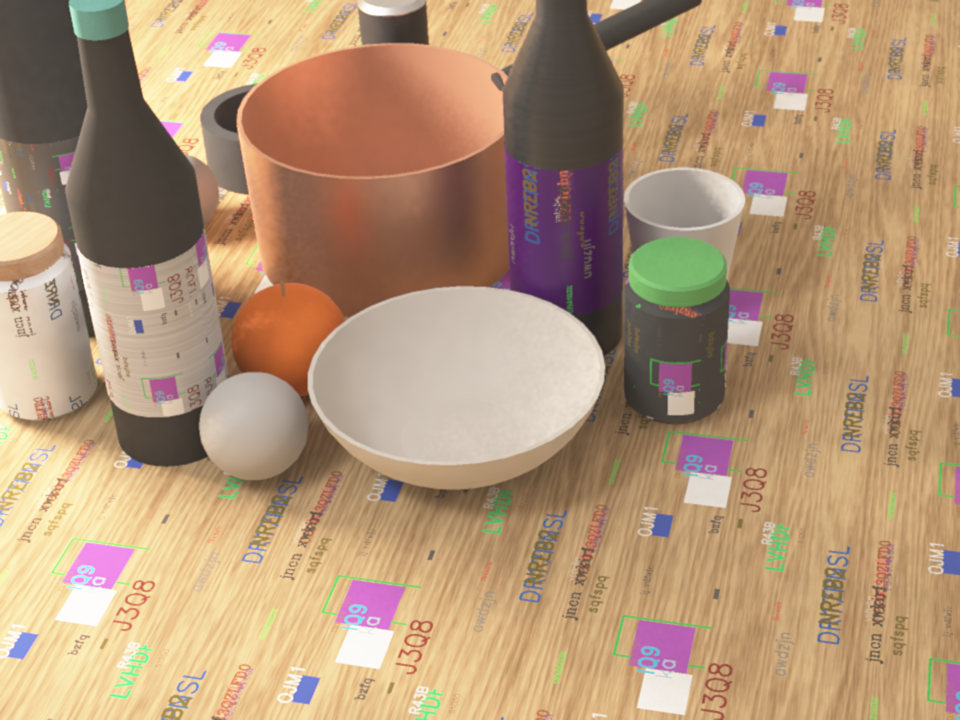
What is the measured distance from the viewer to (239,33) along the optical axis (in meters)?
1.606

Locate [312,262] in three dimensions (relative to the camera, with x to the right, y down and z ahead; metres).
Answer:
(-0.116, -0.068, 1.213)

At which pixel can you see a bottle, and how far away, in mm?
(141, 252), 1012 mm

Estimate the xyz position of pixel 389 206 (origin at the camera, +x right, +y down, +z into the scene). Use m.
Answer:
(-0.061, -0.103, 1.171)

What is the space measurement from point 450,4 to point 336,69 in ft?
1.138

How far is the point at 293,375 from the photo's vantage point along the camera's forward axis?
1.121 m

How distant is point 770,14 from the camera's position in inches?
62.57

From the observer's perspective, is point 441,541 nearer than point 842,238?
Yes

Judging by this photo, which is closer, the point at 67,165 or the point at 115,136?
the point at 115,136

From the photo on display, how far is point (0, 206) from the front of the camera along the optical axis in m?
1.374

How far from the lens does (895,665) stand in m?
0.943

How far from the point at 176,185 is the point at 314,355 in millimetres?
152

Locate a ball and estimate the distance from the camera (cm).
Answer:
(253, 426), 104.9 cm

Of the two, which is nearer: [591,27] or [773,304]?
[591,27]

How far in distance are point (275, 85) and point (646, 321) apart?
1.237 ft

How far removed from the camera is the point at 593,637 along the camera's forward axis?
97.0cm

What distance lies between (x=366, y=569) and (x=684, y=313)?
246 millimetres

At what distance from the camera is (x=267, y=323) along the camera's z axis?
3.662ft

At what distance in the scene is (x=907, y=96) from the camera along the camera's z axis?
1454mm
